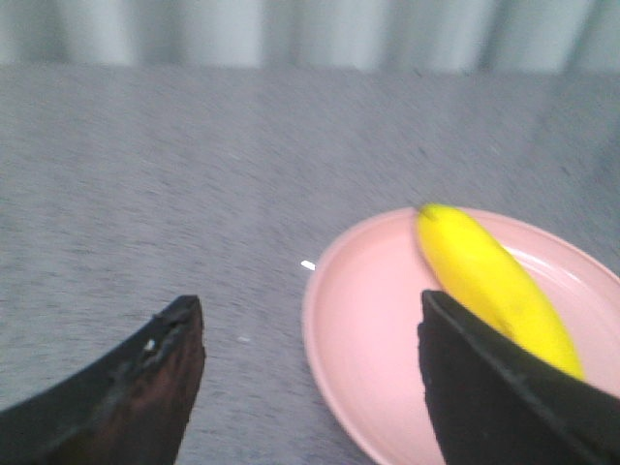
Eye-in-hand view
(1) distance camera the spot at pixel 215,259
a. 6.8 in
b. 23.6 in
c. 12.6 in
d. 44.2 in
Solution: c.
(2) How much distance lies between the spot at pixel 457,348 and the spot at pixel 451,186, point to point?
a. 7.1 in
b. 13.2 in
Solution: b.
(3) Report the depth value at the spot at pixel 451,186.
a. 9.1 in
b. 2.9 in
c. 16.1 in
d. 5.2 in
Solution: c.
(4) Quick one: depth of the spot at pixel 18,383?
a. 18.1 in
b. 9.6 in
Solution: b.
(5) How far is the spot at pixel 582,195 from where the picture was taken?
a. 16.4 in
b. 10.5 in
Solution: a.
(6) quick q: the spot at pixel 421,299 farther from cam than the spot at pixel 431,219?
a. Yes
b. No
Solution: b.
